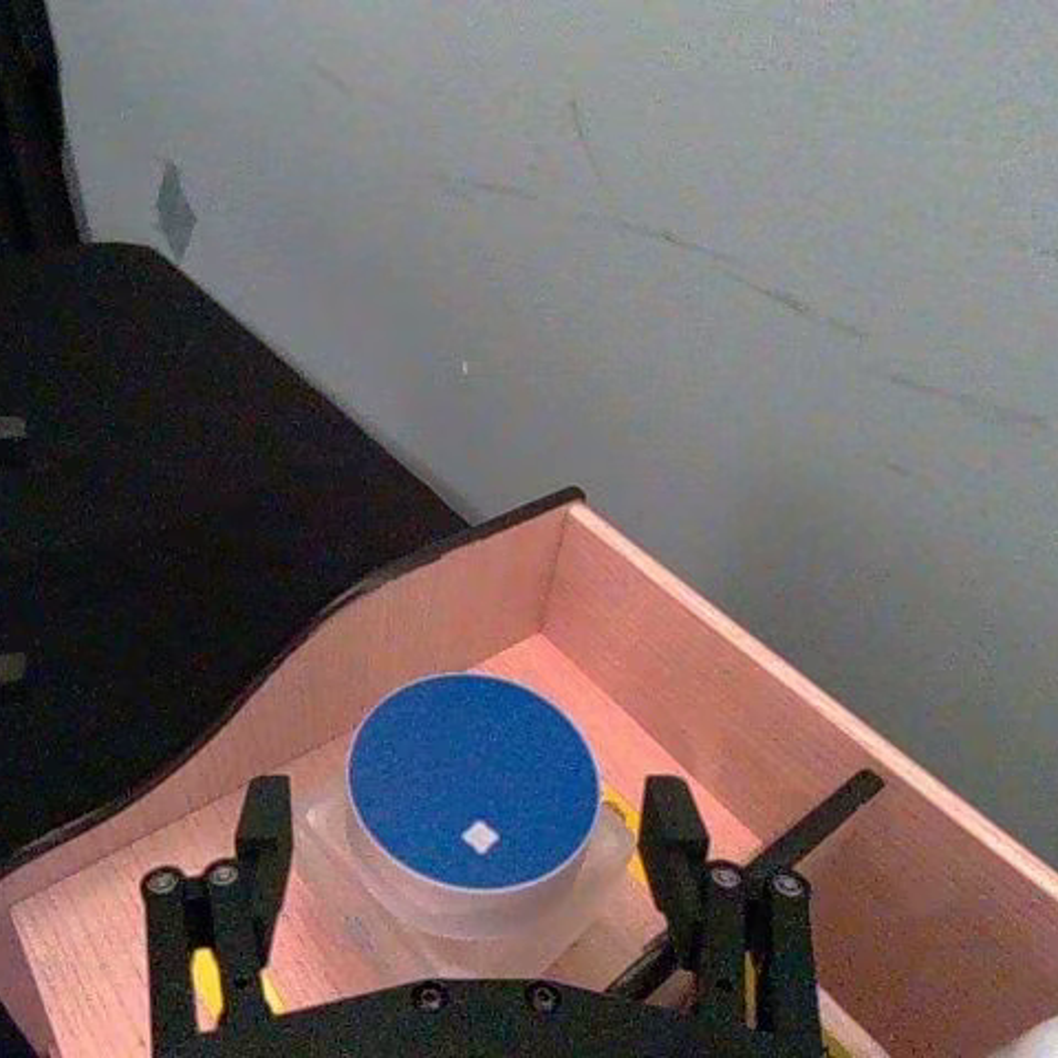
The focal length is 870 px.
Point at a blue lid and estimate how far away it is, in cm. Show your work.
Position in the image: (472, 781)
Endpoints: (349, 782), (596, 782)
Apparent size = 596 - 349 = 247 px
Physical size: about 4.9 cm
Depth = focal length * physical size / apparent size = 870 * 4.9 / 247 = 17.3 cm
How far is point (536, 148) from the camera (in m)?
0.338
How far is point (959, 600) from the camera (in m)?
0.266
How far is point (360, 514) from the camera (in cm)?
46.3
